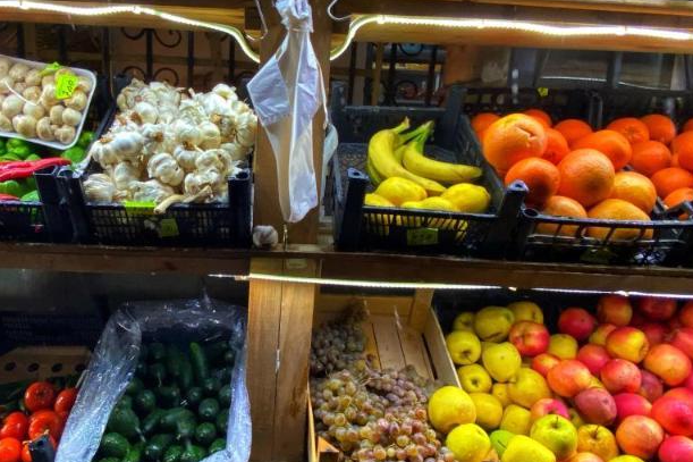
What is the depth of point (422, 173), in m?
1.65
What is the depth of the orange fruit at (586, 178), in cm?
149.9
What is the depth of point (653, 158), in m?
1.67
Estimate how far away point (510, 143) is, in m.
1.55
